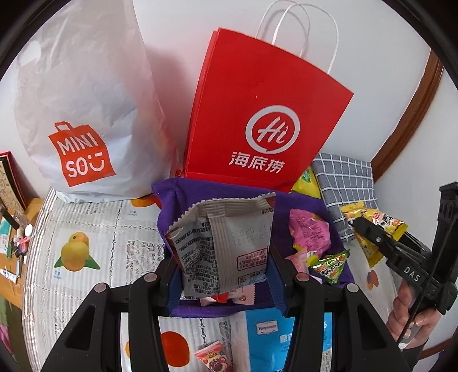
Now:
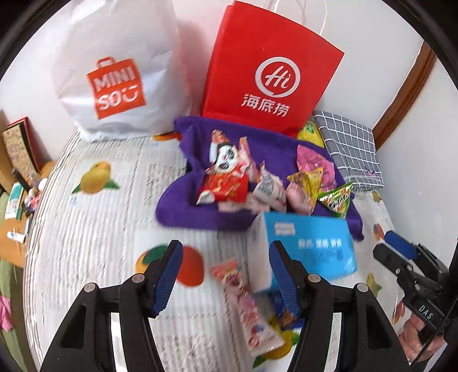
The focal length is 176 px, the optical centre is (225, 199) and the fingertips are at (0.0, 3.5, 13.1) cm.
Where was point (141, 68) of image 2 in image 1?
[102, 134]
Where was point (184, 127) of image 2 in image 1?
[162, 194]
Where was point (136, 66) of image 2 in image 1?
[95, 132]
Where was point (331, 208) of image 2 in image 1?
[324, 274]
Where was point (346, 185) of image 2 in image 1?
[342, 253]
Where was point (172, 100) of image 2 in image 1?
[146, 162]
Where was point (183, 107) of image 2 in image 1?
[161, 167]
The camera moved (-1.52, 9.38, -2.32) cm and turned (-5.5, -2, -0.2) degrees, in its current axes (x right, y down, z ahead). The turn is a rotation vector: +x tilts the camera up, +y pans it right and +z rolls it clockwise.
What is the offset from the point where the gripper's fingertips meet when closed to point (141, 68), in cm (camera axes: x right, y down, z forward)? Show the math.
Same point in image 1: (102, 134)
Lens distortion: too large to triangulate
Depth ≈ 17.2 cm
Right of the camera ≈ -11.6 cm
Down from the camera ≈ -18.1 cm
Offset = (right, down, depth) - fingertips = (-11.6, -18.1, 17.2) - (0.0, 3.5, 13.1) = (-11.6, -21.6, 4.1) cm
Between the fingers? no
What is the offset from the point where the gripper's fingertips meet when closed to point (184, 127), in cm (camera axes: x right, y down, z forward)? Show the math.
Same point in image 1: (162, 194)
Lens distortion: too large to triangulate
Depth ≈ 28.7 cm
Right of the camera ≈ -7.3 cm
Down from the camera ≈ -12.7 cm
Offset = (right, down, depth) - fingertips = (-7.3, -12.7, 28.7) - (0.0, 3.5, 13.1) = (-7.3, -16.2, 15.6) cm
Between the fingers? no
